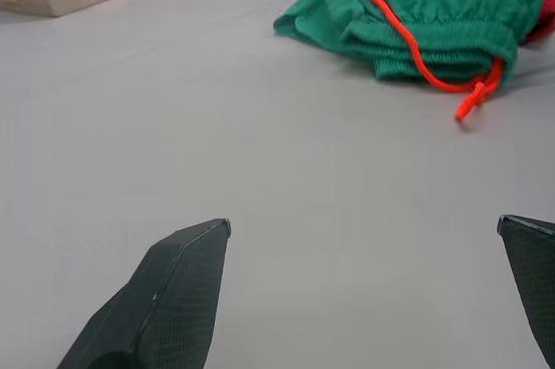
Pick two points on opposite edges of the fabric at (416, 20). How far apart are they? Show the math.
True size ≈ 25.0 cm
Endpoints: (276, 20), (537, 20)
Size in the image = 537 - 276 = 261 px
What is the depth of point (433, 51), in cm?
31.3
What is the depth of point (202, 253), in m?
0.081
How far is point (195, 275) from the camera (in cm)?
7.6
